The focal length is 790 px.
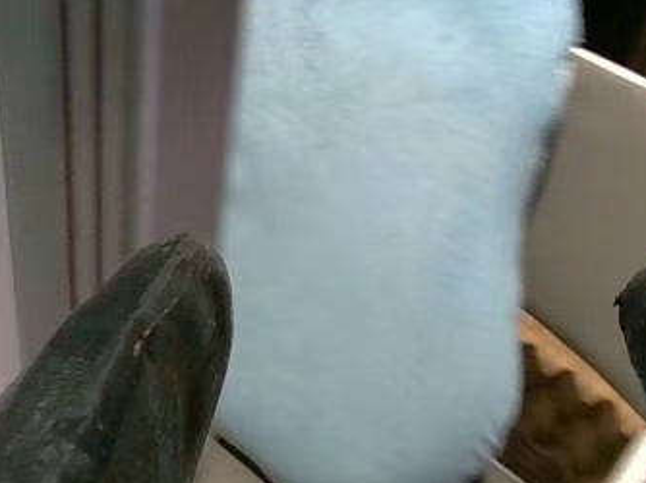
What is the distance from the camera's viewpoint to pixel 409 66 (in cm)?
47.8

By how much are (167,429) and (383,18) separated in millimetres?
442

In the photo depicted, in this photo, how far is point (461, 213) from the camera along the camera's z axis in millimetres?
468

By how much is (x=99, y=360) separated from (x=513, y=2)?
434mm

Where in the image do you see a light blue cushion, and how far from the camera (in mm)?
(393, 169), 484 mm

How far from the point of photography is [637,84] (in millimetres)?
481

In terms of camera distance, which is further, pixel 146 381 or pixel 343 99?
pixel 343 99

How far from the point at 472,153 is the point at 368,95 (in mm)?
78

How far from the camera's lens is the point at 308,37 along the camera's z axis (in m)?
0.513

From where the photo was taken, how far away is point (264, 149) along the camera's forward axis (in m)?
0.531

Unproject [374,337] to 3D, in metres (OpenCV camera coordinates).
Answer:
(0.033, 0.060, 0.496)

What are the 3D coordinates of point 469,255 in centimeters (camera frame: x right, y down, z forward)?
(8.8, 0.8, 47.0)

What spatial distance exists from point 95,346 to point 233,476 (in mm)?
546

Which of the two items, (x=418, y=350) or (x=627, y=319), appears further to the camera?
(x=418, y=350)

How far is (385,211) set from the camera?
1.599 ft

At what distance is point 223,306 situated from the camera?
0.101m

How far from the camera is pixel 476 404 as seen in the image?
475 millimetres

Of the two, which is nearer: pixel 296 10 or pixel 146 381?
pixel 146 381
